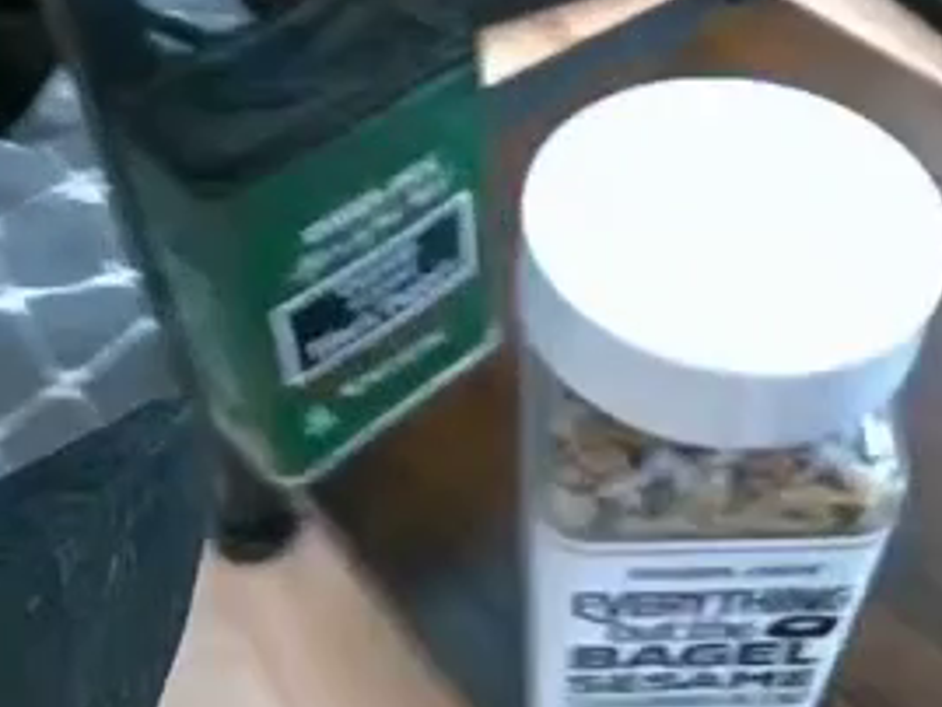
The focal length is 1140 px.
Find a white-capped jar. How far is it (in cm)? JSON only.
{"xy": [730, 421], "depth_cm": 11.1}
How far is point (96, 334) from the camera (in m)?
0.335
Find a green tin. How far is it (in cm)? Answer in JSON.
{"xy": [351, 246], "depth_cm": 19.4}
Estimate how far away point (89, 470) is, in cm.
8.6
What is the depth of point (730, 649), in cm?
14.7
